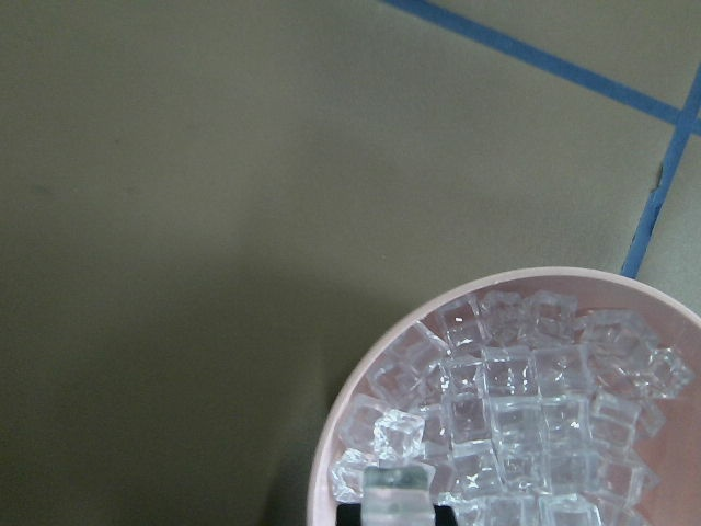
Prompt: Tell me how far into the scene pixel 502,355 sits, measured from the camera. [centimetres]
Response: about 25.1 centimetres

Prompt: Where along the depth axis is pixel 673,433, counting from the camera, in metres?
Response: about 0.258 metres

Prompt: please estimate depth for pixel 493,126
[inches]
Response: about 11.8 inches

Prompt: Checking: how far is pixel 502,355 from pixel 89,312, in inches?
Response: about 9.0 inches

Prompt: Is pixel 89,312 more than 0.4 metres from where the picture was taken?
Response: no

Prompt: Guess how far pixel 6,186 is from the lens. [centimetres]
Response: about 28.2 centimetres

